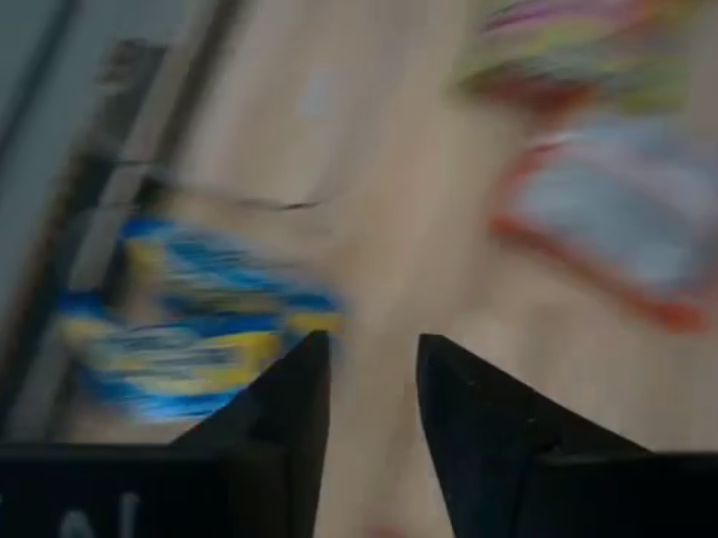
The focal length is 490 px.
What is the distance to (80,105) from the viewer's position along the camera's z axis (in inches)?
16.14

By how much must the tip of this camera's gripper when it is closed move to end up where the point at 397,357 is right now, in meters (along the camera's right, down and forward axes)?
(0.022, 0.044, 0.241)

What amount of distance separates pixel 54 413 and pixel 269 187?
9.31 inches

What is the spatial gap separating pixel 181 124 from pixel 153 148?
0.031 meters

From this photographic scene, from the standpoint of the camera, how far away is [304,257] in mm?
369

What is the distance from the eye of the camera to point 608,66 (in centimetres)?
35.0

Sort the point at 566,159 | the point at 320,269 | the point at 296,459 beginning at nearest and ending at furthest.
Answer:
the point at 296,459, the point at 566,159, the point at 320,269

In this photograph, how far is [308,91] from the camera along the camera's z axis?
39.5cm

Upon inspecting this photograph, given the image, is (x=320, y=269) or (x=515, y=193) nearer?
(x=515, y=193)

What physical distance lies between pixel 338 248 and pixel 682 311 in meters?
0.246

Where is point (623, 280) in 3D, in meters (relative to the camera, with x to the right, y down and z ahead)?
(0.170, 0.007, 0.320)

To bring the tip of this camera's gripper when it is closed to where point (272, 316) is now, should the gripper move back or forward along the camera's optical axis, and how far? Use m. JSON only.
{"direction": "forward", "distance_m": 0.158}

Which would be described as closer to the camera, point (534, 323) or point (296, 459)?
point (296, 459)

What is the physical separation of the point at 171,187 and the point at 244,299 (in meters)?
0.171

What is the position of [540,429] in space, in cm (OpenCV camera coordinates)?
(2.4, 2.1, 6.4)

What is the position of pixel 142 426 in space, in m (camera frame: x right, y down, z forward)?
(-0.154, 0.112, 0.335)

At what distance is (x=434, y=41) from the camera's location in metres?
0.397

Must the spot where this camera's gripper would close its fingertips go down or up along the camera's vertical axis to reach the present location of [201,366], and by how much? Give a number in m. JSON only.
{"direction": "down", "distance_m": 0.035}

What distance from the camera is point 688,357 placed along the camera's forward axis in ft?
1.114

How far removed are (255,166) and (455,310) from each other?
7.56 inches

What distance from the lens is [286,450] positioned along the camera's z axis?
2.27 inches

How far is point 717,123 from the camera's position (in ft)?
1.213

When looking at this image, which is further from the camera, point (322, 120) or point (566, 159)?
point (322, 120)

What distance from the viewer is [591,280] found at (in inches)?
13.00

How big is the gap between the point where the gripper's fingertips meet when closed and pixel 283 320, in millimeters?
166

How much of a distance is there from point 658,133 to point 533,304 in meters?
0.163

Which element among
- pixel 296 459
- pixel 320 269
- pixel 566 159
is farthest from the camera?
pixel 320 269
